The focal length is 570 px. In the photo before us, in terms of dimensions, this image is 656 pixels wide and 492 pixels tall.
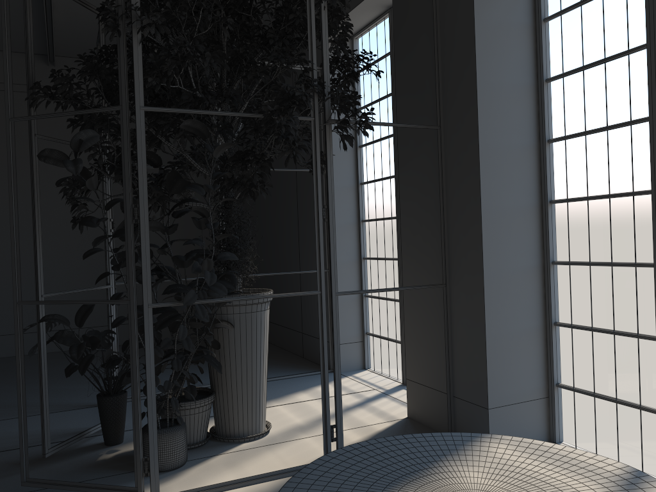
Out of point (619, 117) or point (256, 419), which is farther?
point (256, 419)

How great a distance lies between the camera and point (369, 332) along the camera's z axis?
637 centimetres

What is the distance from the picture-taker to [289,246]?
7483mm

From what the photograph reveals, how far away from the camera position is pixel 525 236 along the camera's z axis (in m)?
3.90

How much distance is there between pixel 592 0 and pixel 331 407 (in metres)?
3.67

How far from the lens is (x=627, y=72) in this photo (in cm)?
337

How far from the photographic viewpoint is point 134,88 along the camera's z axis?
3186 mm

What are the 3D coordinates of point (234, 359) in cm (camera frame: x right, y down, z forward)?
(-69, 84, 419)

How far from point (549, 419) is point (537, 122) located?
207 centimetres

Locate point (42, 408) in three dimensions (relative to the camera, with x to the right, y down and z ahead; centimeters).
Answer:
(-194, 110, 386)

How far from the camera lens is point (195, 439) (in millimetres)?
4107

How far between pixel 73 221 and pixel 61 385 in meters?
2.98

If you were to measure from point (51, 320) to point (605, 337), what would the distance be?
11.0 ft

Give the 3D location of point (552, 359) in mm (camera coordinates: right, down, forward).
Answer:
(1555, 783, 3933)

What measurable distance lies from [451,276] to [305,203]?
3189mm

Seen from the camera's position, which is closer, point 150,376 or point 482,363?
point 150,376

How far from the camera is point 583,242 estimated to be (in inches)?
146

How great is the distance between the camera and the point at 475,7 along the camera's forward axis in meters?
3.74

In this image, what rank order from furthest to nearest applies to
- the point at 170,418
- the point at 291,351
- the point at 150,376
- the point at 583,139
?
the point at 291,351 > the point at 170,418 > the point at 583,139 > the point at 150,376

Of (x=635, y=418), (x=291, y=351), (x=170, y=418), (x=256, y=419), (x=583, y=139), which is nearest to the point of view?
(x=635, y=418)

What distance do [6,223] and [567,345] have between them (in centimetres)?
752

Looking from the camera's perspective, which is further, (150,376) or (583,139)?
(583,139)

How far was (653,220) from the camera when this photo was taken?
3225 millimetres
